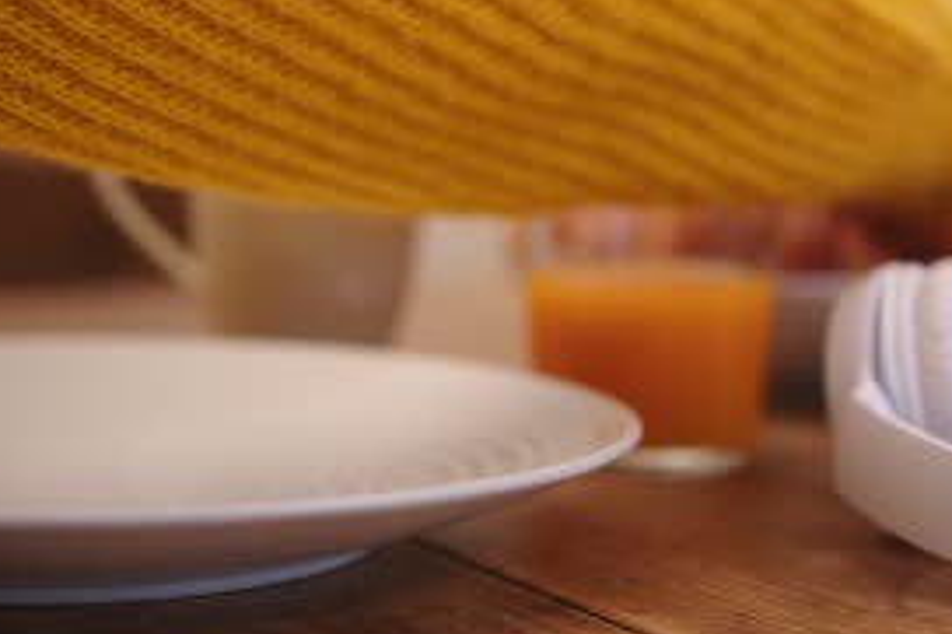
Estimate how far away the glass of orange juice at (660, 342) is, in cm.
70.6
